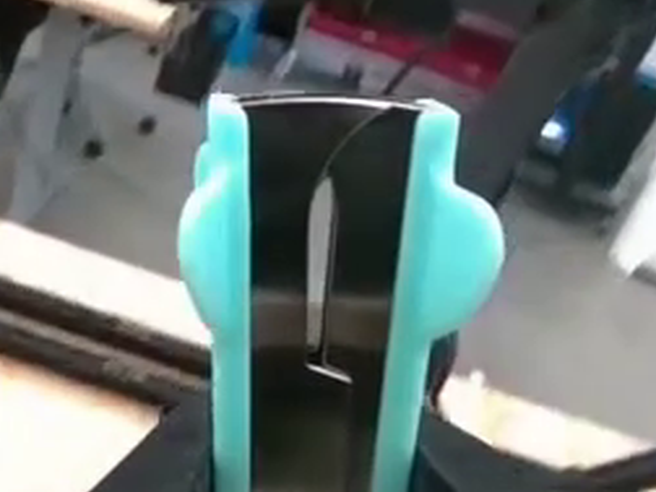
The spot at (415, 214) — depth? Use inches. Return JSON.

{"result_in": 3.3}

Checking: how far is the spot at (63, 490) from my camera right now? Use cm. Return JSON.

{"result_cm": 51.9}

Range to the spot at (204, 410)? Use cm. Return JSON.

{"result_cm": 10.0}

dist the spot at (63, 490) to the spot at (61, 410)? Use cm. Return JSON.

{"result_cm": 7.8}

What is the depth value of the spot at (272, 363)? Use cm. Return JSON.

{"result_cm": 8.7}

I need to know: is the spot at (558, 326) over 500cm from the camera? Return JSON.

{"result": false}

